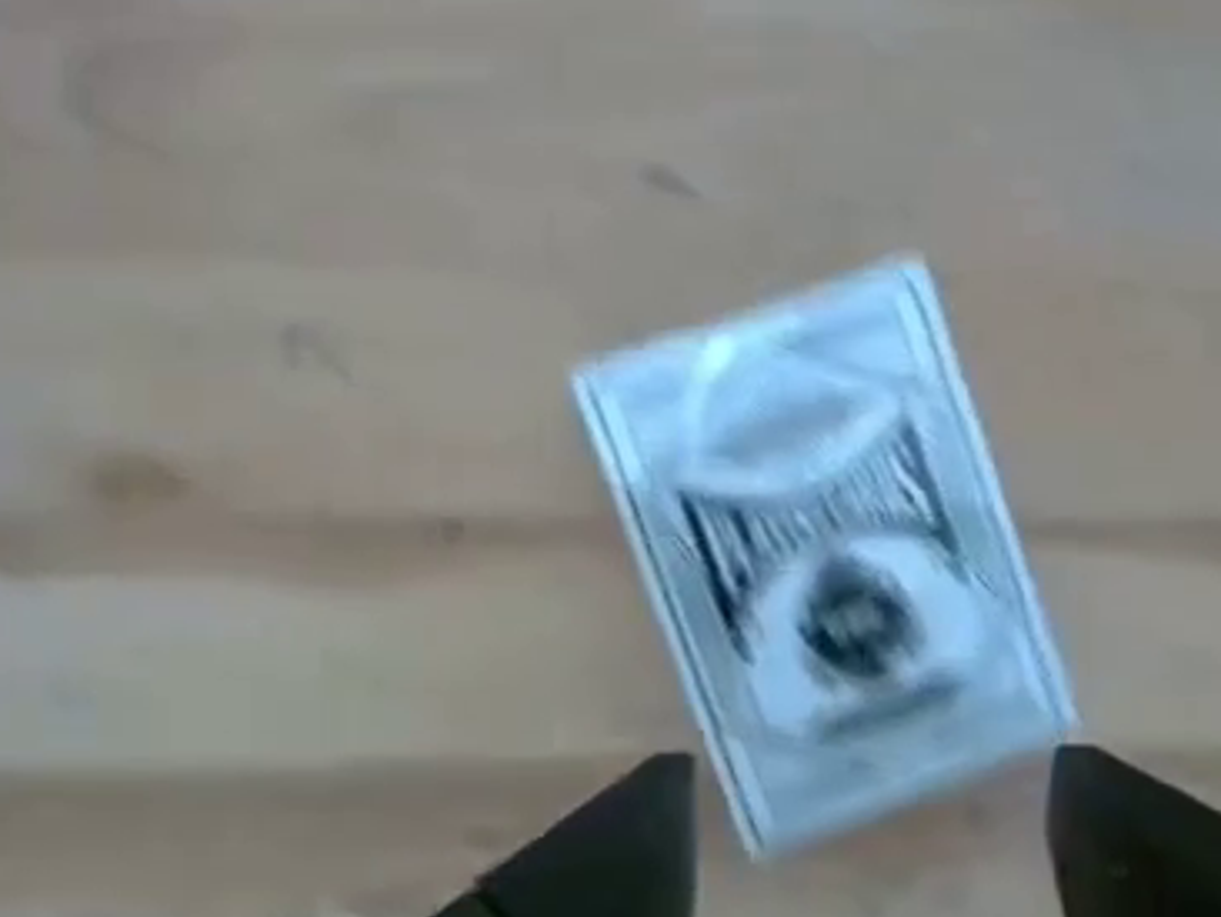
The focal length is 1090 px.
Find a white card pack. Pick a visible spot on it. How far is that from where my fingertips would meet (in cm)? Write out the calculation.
Where the fingertips would meet: pixel (866, 783), depth: about 11.0 cm
White card pack: pixel (859, 461), depth: about 19.9 cm
Ahead = object depth - fingertip depth = 19.9 - 11.0 = 8.9 cm
Right of the fingertips: about 0.7 cm
Down from the fingertips: about -4.3 cm
Distance = sqrt(ahead^2 + right^2 + down^2) = sqrt(8.9^2 + 0.7^2 + (-4.3)^2) = 9.9 cm
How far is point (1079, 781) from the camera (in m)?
0.098
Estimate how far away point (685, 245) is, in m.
0.213
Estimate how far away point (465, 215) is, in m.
0.210
